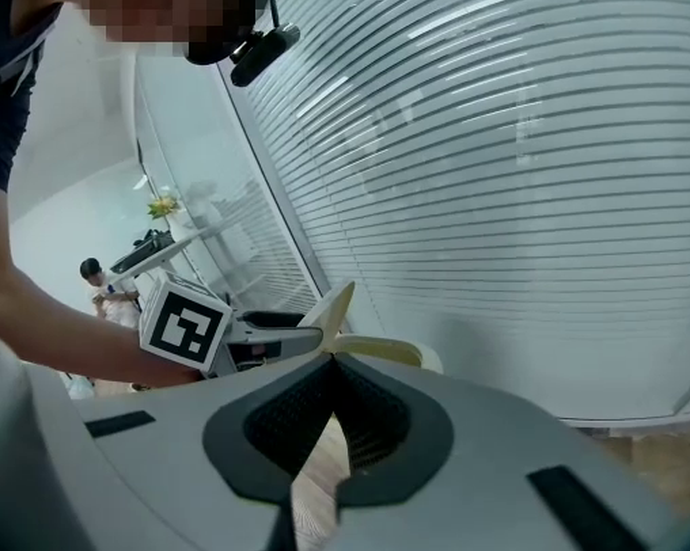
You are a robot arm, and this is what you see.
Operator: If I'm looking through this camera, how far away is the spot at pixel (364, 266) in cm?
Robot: 46.3 cm
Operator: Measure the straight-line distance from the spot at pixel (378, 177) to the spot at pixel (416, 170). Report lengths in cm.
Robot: 6.9 cm
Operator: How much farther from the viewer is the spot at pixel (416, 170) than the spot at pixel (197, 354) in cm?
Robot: 12.8 cm
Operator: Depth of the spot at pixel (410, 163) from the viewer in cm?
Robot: 27.4 cm
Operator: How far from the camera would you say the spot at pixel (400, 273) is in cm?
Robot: 41.5 cm
